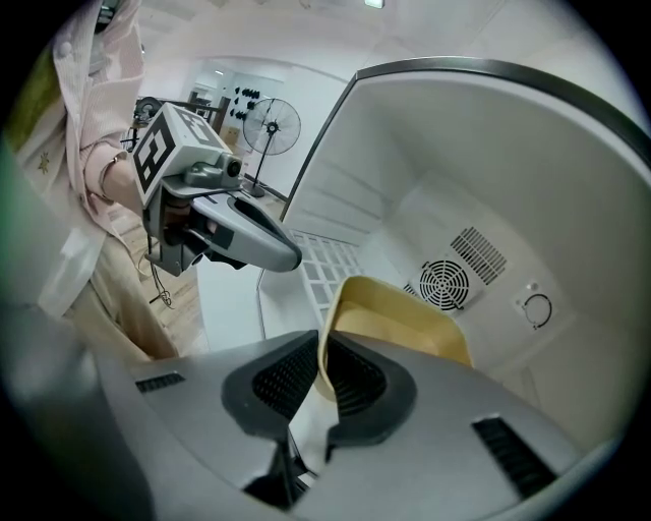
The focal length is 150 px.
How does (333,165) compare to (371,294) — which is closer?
(371,294)

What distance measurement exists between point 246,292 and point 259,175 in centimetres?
260.3

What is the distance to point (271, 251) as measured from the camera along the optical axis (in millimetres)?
129

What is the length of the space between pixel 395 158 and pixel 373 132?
0.202 feet

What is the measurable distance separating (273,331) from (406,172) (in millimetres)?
399

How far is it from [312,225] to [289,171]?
2.34 meters

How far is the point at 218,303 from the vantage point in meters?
0.30

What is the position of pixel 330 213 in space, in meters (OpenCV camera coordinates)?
(0.007, -0.075, 0.257)

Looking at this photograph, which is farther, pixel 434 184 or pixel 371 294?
pixel 434 184

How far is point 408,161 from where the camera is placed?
8.76 inches

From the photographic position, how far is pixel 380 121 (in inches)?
6.28

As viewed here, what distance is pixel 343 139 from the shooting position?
6.80 inches

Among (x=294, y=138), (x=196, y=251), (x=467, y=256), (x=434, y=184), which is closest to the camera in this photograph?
(x=196, y=251)

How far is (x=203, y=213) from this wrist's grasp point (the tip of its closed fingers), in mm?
128

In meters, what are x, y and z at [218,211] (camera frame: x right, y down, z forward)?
(-0.089, -0.038, 0.108)

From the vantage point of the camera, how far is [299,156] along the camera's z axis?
2019mm

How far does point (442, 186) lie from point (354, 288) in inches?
9.82

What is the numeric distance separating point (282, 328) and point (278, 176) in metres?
2.50

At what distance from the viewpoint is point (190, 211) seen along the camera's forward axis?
0.346 feet

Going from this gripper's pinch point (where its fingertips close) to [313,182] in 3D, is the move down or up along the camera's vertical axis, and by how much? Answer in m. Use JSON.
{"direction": "up", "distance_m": 0.160}

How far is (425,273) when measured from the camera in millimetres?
242

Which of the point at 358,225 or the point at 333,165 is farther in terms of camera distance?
the point at 358,225

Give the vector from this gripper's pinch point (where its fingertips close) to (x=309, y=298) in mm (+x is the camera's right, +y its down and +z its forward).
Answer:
(-13, -4, 70)

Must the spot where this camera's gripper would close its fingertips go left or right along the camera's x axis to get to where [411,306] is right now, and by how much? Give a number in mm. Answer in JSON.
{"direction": "right", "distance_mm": 98}

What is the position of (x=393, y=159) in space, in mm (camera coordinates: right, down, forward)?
(109, -159, 213)

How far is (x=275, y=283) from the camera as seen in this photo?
32.5 centimetres

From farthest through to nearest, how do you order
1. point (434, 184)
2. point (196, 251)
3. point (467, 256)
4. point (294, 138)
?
1. point (294, 138)
2. point (434, 184)
3. point (467, 256)
4. point (196, 251)
